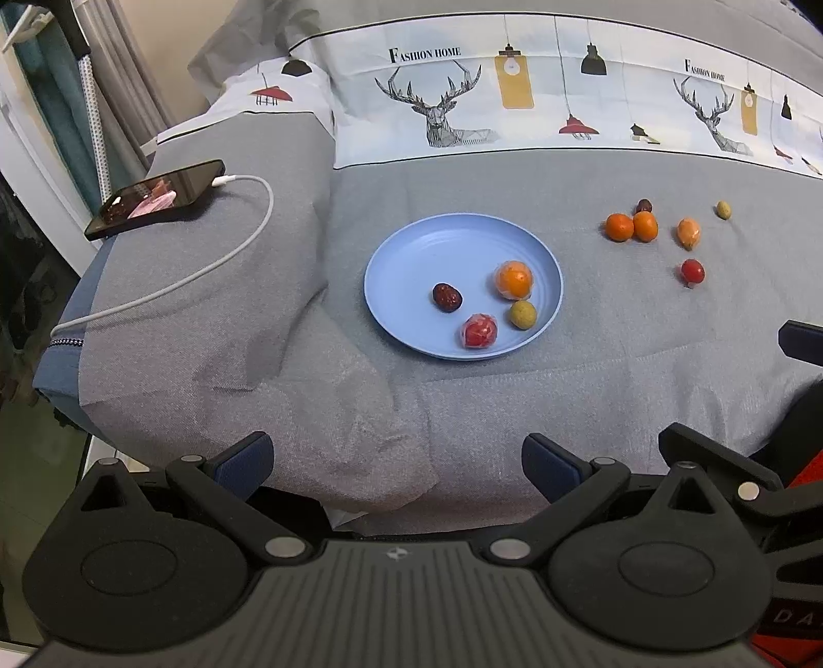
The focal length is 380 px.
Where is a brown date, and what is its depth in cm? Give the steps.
Pixel: (447, 298)
Opposite edges: (435, 286), (457, 308)
Size in pixels = sqrt((457 - 435)^2 + (308 - 286)^2) = 31 px
Actual size ≈ 3.1 cm
Distance = focal length * actual size / size in pixels = 380 * 3.1 / 31 = 38.0 cm
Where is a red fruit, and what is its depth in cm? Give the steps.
Pixel: (478, 332)
Opposite edges: (460, 330), (497, 330)
Size in pixels = 497 - 460 = 37 px
Actual size ≈ 3.2 cm
Distance = focal length * actual size / size in pixels = 380 * 3.2 / 37 = 32.9 cm
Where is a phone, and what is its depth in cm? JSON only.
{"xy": [161, 198], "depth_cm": 28.1}
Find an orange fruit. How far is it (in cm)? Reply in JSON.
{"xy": [618, 223], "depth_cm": 38.5}
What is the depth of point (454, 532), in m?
0.286
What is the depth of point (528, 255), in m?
0.383
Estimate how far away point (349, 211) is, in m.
0.489
